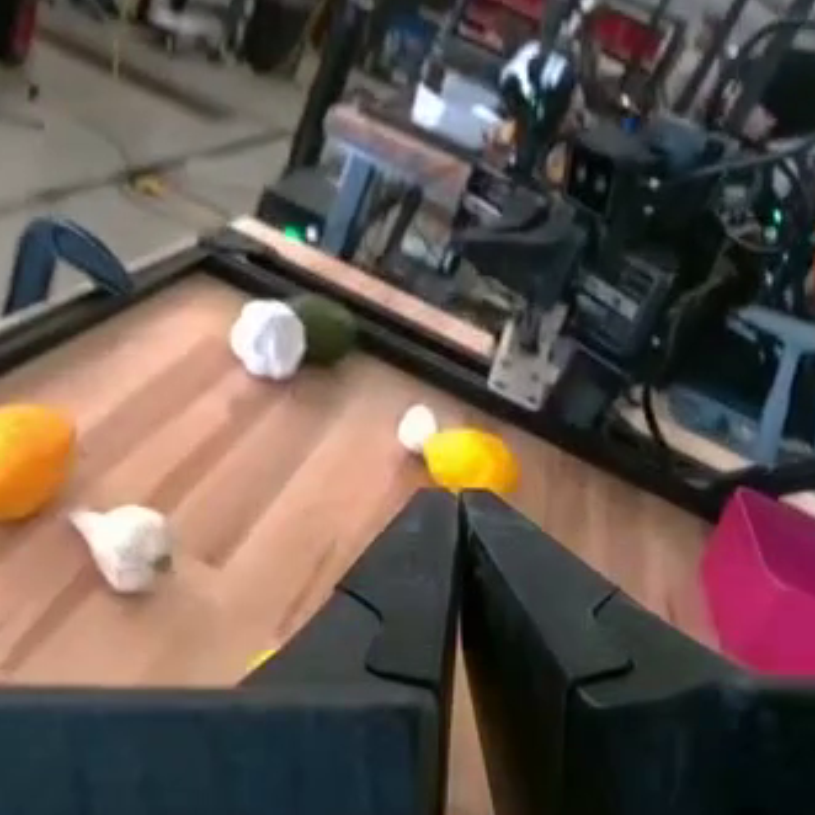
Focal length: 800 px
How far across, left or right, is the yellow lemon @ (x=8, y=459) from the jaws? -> Left by 19.2 cm
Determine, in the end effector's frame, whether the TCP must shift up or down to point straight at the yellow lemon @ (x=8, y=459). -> Down
